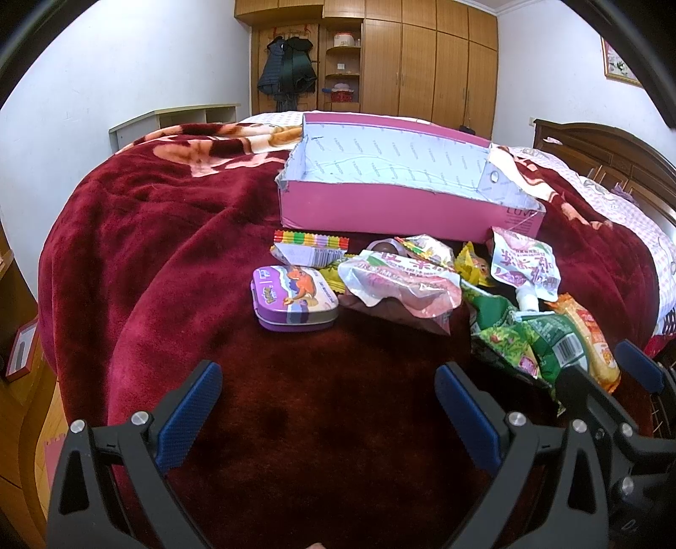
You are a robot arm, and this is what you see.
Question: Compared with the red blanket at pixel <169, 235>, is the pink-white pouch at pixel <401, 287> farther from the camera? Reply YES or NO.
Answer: NO

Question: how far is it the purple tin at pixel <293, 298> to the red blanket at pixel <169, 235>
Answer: 15.3 centimeters

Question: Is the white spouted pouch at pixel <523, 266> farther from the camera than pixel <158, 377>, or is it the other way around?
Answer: the white spouted pouch at pixel <523, 266>

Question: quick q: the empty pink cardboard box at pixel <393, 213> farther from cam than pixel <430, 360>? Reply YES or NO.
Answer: YES

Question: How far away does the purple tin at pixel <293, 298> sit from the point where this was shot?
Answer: 14.2 centimeters

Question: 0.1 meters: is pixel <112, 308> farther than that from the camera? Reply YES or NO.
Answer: YES

